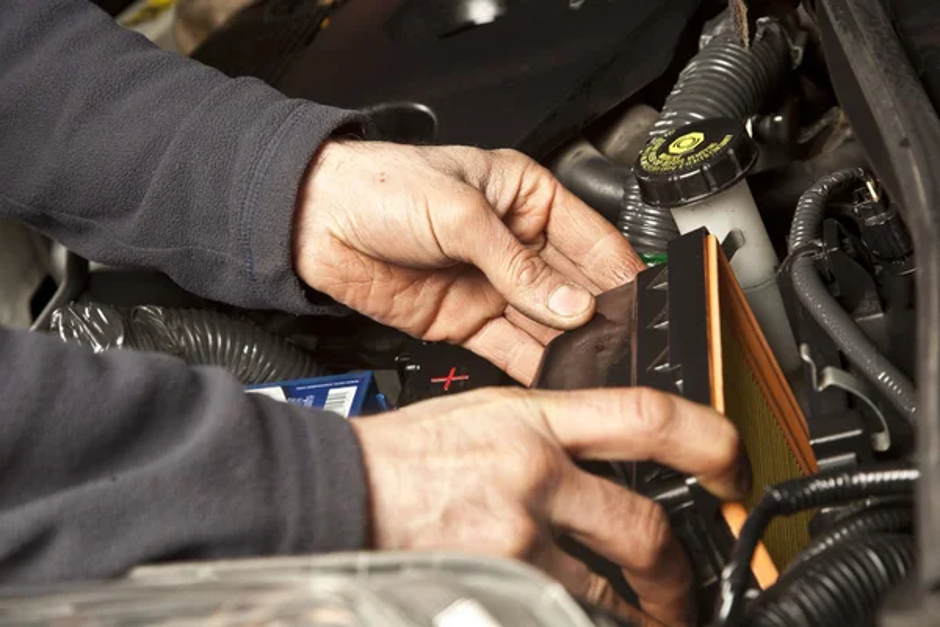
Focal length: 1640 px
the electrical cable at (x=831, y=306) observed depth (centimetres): 87.3
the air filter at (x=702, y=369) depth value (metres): 0.812
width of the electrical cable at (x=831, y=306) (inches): 0.6
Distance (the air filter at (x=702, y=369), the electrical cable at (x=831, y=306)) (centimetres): 10.3
